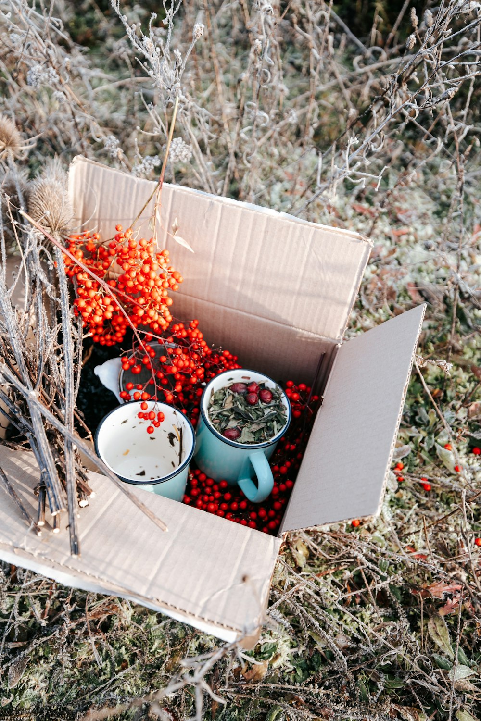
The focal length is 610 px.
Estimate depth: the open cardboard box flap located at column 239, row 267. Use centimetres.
The open cardboard box flap located at column 239, row 267 sits about 55.0 centimetres away.

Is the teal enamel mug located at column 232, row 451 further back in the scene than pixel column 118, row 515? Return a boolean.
true

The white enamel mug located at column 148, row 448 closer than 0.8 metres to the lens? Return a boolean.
true

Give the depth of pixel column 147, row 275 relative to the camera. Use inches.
Estimated at 20.0 inches.

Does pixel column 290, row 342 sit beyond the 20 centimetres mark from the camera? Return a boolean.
true

